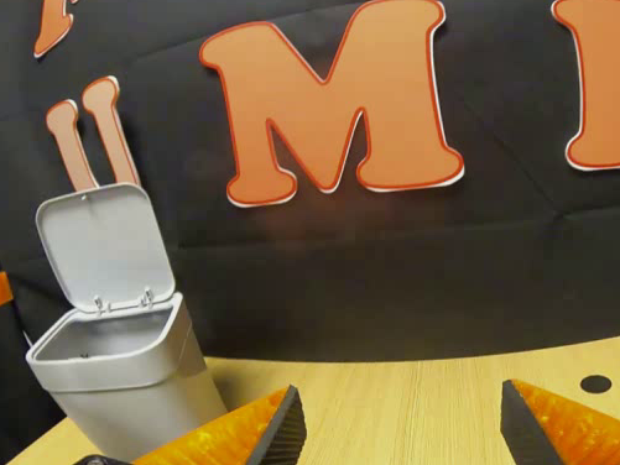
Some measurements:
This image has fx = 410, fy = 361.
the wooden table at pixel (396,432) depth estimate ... 53cm.
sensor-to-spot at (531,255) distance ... 54cm.
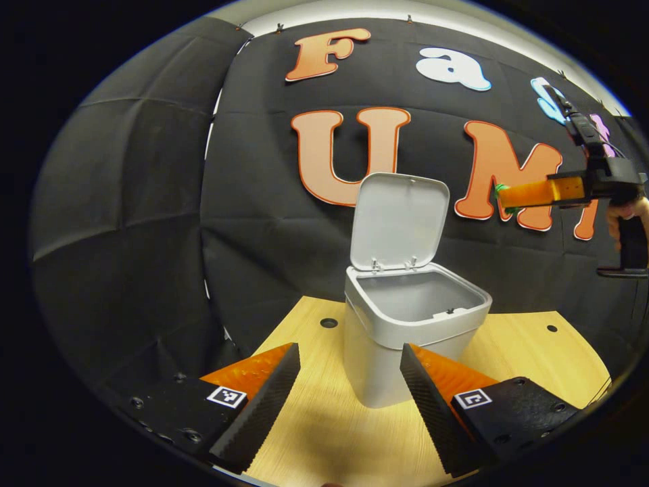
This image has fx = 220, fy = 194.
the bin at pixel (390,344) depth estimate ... 25cm.
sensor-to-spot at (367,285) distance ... 43cm.
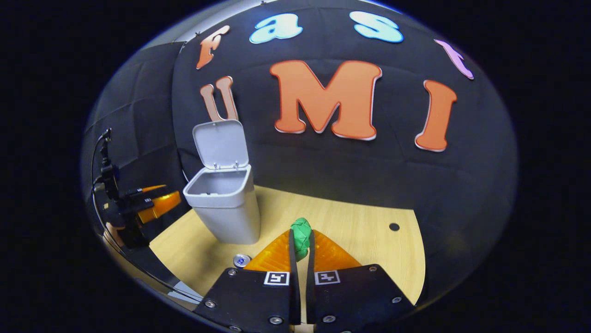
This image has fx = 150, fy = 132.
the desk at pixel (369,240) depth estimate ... 47cm.
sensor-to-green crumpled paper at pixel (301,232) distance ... 13cm.
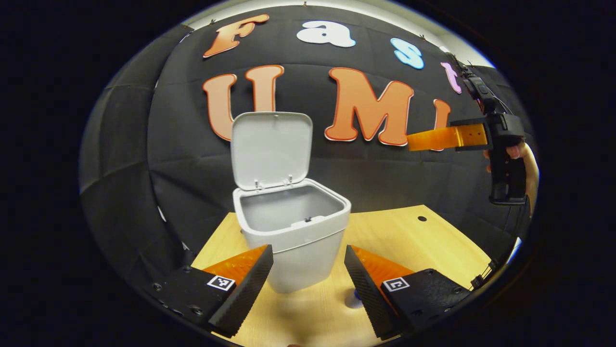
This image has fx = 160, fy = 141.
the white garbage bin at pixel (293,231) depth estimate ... 22cm.
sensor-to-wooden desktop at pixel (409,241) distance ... 51cm.
